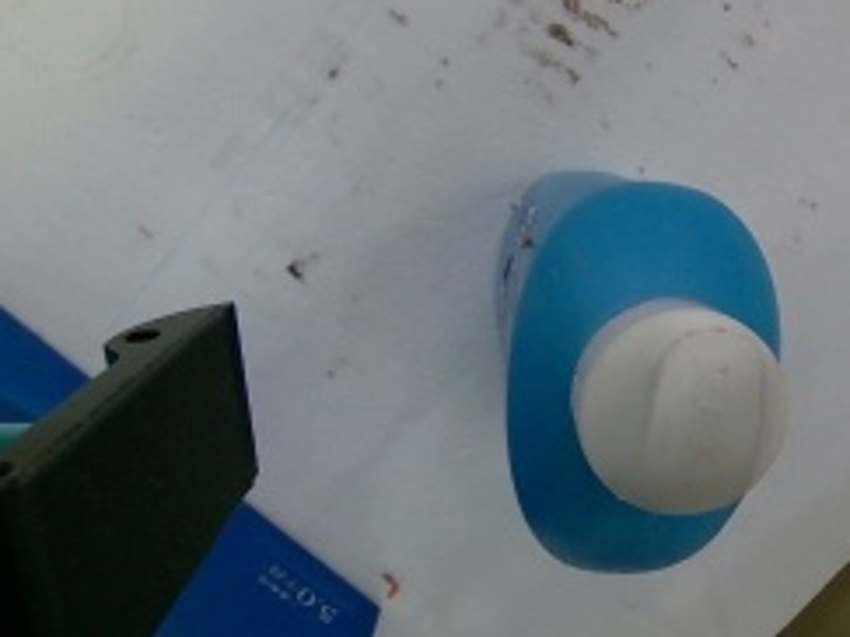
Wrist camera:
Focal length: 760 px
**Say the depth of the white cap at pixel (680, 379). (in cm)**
Approximately 10.8 centimetres.

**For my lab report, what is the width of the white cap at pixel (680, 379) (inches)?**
Best guess: 1.2 inches.

